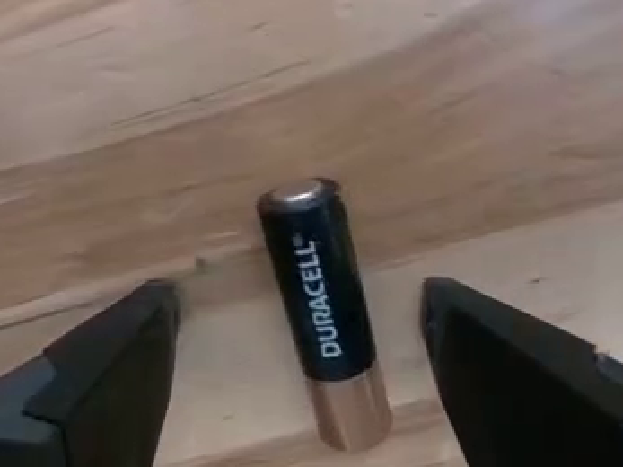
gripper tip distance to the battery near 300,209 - 3 cm
